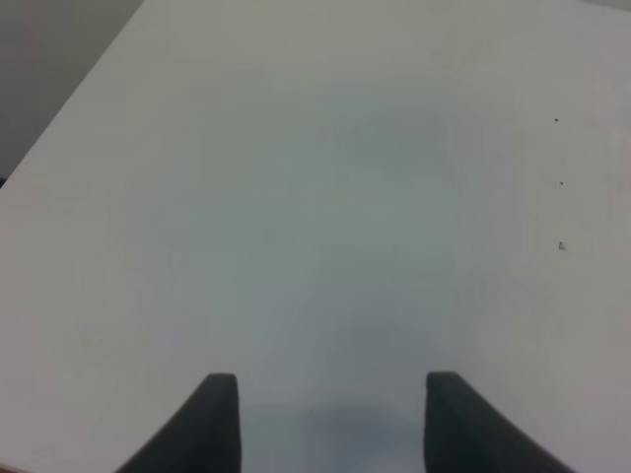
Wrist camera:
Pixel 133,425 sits 38.9 centimeters from the camera.
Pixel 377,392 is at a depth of 40.3 centimeters.
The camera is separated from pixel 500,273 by 45.6 centimeters.
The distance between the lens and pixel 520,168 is 51.4 centimeters.
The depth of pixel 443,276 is 45.4 centimeters.
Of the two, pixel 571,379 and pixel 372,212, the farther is pixel 372,212.
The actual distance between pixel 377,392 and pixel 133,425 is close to 16.0 centimeters.
